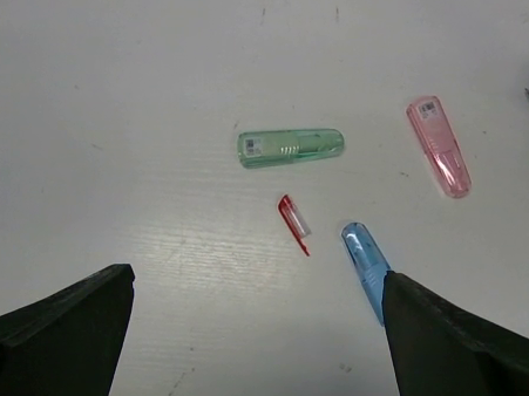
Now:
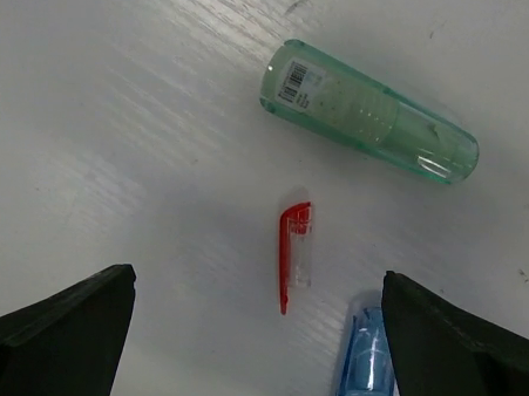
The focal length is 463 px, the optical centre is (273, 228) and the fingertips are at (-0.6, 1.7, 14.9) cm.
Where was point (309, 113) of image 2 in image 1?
[263, 154]
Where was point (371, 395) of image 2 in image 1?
[374, 268]
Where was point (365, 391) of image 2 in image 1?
[371, 268]
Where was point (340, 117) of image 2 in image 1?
[276, 150]
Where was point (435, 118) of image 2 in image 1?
[315, 130]
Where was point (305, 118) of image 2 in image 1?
[263, 159]
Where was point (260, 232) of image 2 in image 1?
[274, 221]
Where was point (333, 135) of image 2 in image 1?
[279, 161]
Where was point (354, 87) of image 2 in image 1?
[275, 137]
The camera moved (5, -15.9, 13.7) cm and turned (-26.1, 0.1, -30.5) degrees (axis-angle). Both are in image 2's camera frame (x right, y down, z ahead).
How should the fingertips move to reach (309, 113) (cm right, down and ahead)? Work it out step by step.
Match in image 1: (263, 154)
Lens distortion: small
Without the rotation = (263, 154) rotated by (26.1, -0.1, 30.5) degrees = (370, -80)
Shift in y = -80 - 113 = -193 px
Pixels from centre = -80 - 228 = -308 px
Depth = (focal length * move down - pixels from centre * move ahead) / shift = (463 * (-15.9) - (-308) * 13.7) / (-193) = (-7361.7 - (-4219.6)) / (-193) = -3142.1 / (-193) = 16.3 cm
Right of the camera = (x - centre x) * depth / focal length = (309 - 273) * 16.3 / 463 = 1.3 cm
Down from the camera = (y - centre y) * depth / focal length = (113 - 228) * 16.3 / 463 = -4.0 cm
Offset = (right, down, depth) - fingertips = (1.3, -4.0, 16.3) - (-0.6, 1.7, 14.9) = (1.9, -5.7, 1.4) cm
Between the fingers? no
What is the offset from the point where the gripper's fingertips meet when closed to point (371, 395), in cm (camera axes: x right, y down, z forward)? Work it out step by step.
Match in image 1: (374, 268)
Lens distortion: small
Without the rotation = (374, 268) rotated by (26.1, -0.1, 30.5) degrees = (399, 109)
Shift in y = 109 - 395 = -286 px
Pixels from centre = 109 - 228 = -119 px
Depth = (focal length * move down - pixels from centre * move ahead) / shift = (463 * (-15.9) - (-119) * 13.7) / (-286) = (-7361.7 - (-1630.3)) / (-286) = -5731.4 / (-286) = 20.0 cm
Right of the camera = (x - centre x) * depth / focal length = (371 - 273) * 20.0 / 463 = 4.2 cm
Down from the camera = (y - centre y) * depth / focal length = (395 - 228) * 20.0 / 463 = 7.2 cm
Offset = (right, down, depth) - fingertips = (4.2, 7.2, 20.0) - (-0.6, 1.7, 14.9) = (4.8, 5.5, 5.1) cm
Between the fingers? no
